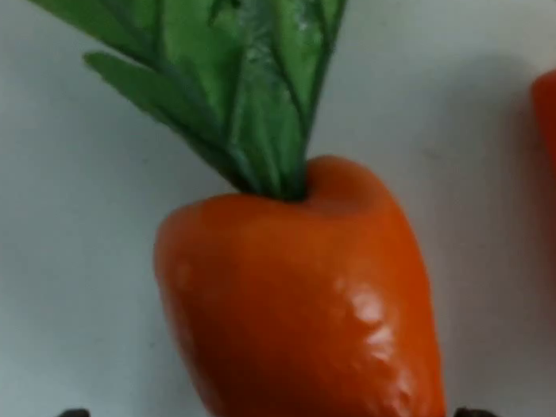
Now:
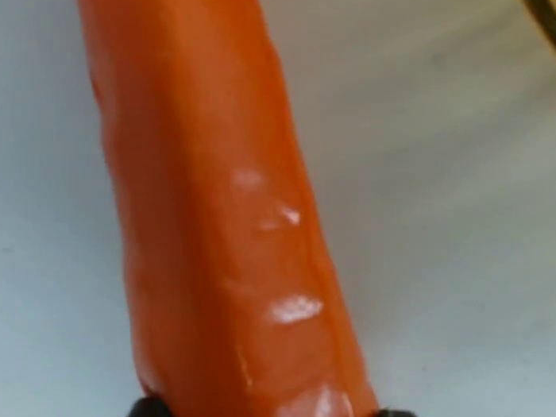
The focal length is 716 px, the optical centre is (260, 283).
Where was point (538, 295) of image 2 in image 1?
out of view
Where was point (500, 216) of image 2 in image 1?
out of view
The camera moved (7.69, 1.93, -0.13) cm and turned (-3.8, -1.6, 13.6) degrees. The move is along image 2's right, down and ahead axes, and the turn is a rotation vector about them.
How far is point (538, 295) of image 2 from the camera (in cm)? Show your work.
In image 1: out of view, so can't triangulate
Depth ~ 13.8 cm
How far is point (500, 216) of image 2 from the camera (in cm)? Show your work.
In image 1: out of view, so can't triangulate
Depth ~ 13.4 cm
